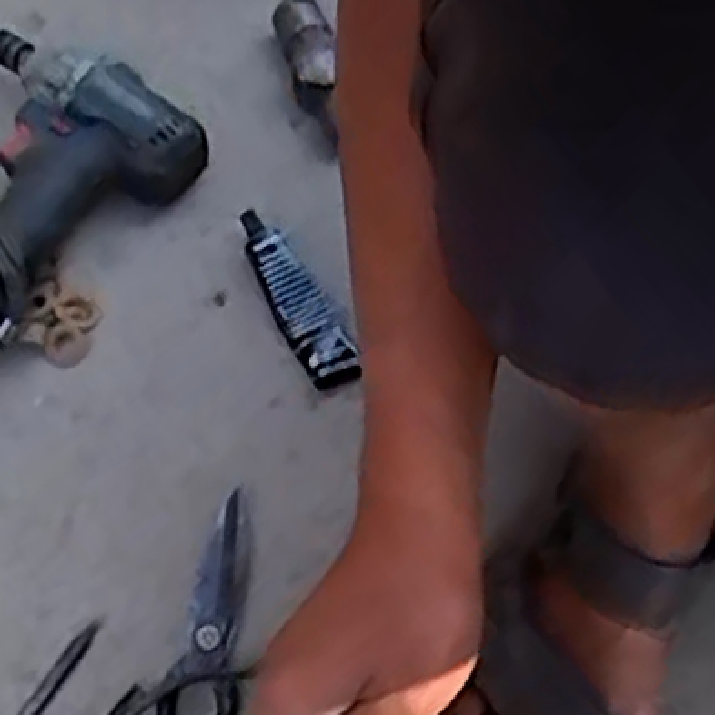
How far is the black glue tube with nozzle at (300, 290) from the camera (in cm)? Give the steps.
Opposite edges: (241, 213), (351, 382)
Physical span: about 11.7 cm
Apparent span = sqrt((351 - 241)^2 + (382 - 213)^2) = 202 px
Focal length: about 1150 px
Depth = focal length * physical span / apparent span = 1150 * 11.7 / 202 = 66.6 cm
